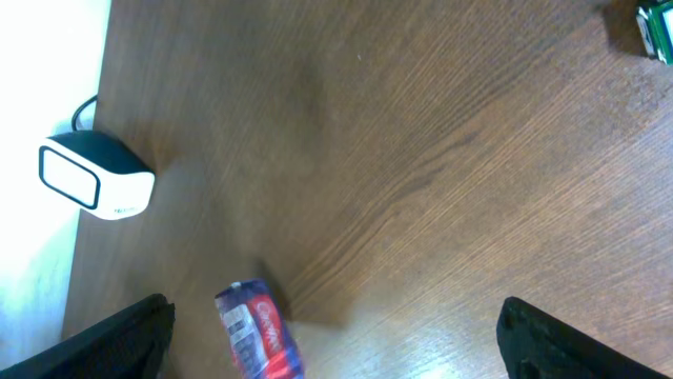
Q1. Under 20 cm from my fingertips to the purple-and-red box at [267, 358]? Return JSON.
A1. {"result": false}

